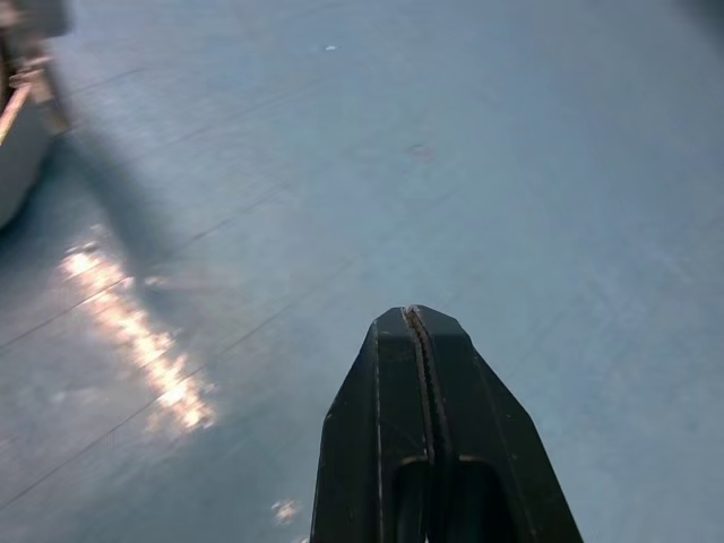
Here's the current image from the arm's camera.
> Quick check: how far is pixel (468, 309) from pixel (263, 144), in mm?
roughly 110 mm
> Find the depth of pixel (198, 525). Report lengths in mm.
It's about 132 mm away.
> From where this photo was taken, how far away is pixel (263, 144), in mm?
Around 186 mm.
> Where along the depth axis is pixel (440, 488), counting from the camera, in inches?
Roughly 2.4 in.
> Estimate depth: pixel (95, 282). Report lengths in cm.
Depth: 14.7 cm.
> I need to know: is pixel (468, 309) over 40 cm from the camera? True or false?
false
